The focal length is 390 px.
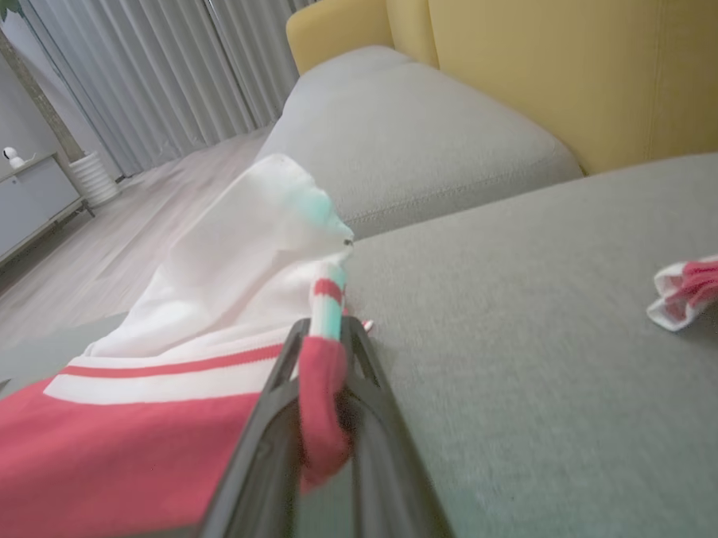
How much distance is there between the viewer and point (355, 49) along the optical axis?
7.928ft

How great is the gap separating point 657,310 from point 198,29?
374.1cm

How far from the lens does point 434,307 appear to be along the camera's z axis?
0.262 meters

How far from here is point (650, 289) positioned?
0.230 m

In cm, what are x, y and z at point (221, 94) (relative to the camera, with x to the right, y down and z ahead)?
(-117.2, -148.2, 335.0)

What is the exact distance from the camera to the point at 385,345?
244mm

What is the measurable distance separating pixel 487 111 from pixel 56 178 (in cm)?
286.0

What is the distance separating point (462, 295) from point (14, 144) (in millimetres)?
3448

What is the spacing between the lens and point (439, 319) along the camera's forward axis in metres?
0.251

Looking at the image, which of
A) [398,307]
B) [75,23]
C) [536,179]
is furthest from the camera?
[75,23]

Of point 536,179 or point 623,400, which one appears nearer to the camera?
point 623,400

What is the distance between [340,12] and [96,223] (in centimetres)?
204.0

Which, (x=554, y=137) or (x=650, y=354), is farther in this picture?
(x=554, y=137)

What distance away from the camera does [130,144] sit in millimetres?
3522

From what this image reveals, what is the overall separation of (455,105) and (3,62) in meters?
3.504

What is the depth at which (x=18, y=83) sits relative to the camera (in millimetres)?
2696

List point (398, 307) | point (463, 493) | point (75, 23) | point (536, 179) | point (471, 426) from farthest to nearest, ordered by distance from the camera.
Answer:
point (75, 23)
point (536, 179)
point (398, 307)
point (471, 426)
point (463, 493)

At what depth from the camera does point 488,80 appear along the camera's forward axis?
886 mm

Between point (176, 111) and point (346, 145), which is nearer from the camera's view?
point (346, 145)

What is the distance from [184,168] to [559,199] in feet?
10.565

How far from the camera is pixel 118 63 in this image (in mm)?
3186

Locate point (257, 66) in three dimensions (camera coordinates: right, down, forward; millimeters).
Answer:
(-835, -1656, 3257)

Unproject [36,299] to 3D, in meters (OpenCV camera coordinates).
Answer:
(-1.498, 0.139, 1.670)
